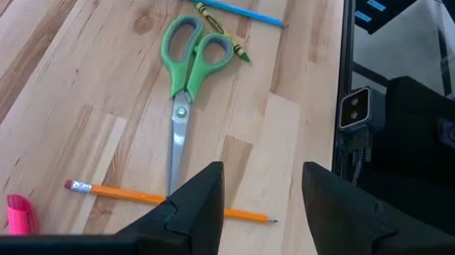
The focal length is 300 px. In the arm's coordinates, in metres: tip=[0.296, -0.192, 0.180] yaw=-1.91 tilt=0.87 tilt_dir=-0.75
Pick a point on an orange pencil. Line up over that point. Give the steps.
Orange pencil: pixel (131, 195)
Going straight down, the gripper lands at: (164, 226)
Error right in the picture ≈ -0.031 m
Error up in the picture ≈ 0.024 m
Picture right, in the arm's axes = (cos(yaw), sin(yaw)) = (cos(-1.91), sin(-1.91)) = (-0.333, -0.943)
Picture up, in the arm's axes = (-sin(yaw), cos(yaw)) = (0.943, -0.333)
Move = error right · picture right + error up · picture up = -0.031 · (-0.333, -0.943) + 0.024 · (0.943, -0.333) = (0.033, 0.021) m
Target = tip + move = (0.296, -0.192) + (0.033, 0.021) = (0.329, -0.171) m
Distance to move = √(0.033² + 0.021²) = 0.039 m
Lined up to begin with (within 0.02 m)? 0.039 ≥ 0.02, so no
